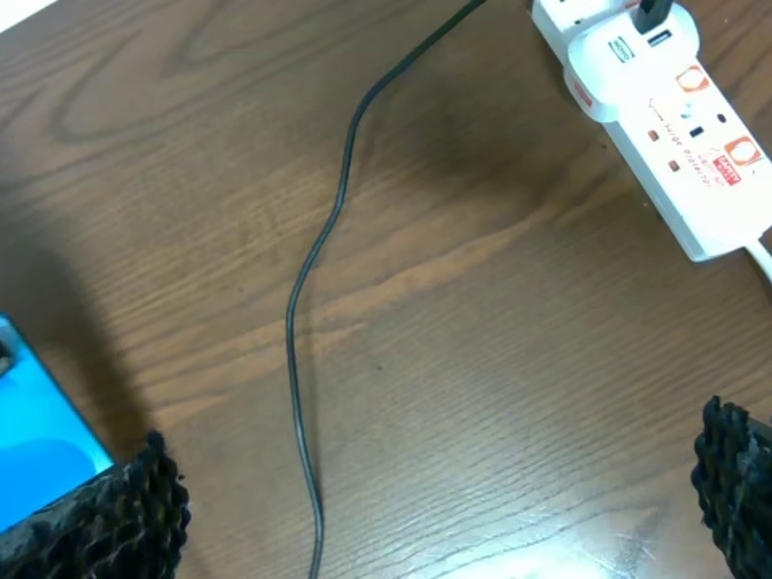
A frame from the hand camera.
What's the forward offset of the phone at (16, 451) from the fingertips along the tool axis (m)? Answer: 0.144 m
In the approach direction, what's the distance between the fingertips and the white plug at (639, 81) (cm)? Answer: 23.9 cm
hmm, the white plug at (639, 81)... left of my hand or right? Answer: right
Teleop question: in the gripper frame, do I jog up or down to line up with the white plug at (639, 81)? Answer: up
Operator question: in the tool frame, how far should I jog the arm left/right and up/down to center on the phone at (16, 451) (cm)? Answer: 22.0 cm to the left; 12.6 cm down
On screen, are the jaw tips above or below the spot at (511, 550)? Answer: above
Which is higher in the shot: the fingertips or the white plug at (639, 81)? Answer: the white plug at (639, 81)
